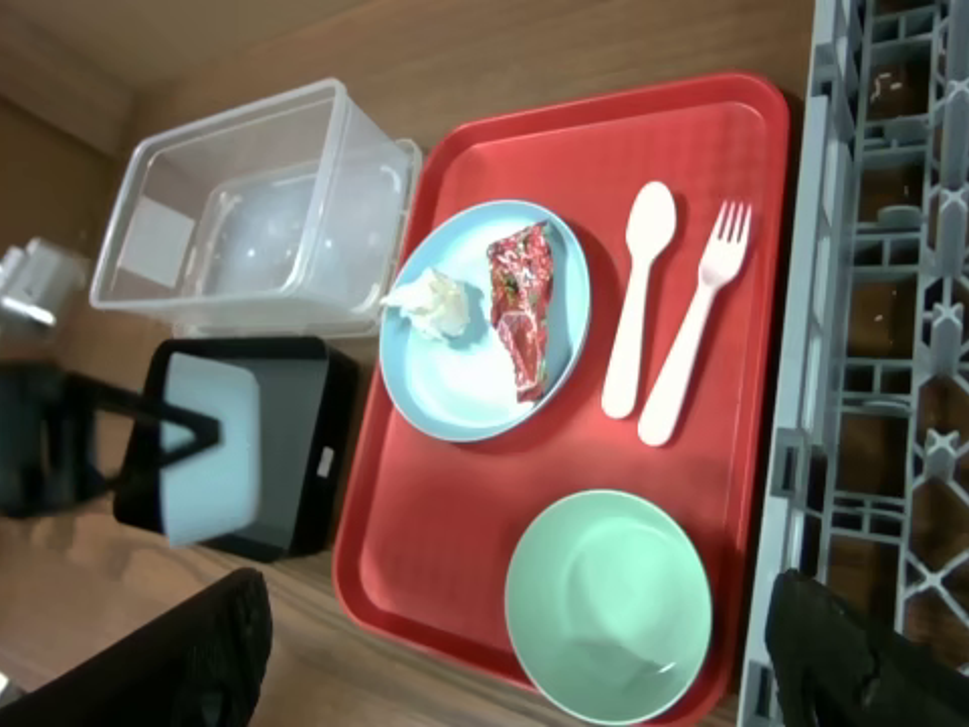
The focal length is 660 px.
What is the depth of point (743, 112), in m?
0.433
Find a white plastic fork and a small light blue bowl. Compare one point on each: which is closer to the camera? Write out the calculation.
White plastic fork: at (729, 241), depth ≈ 40.6 cm
Small light blue bowl: at (451, 384), depth ≈ 49.5 cm
Depths: 40.6 < 49.5
Closer: white plastic fork
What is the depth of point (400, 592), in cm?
47.3
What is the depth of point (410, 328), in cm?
53.2
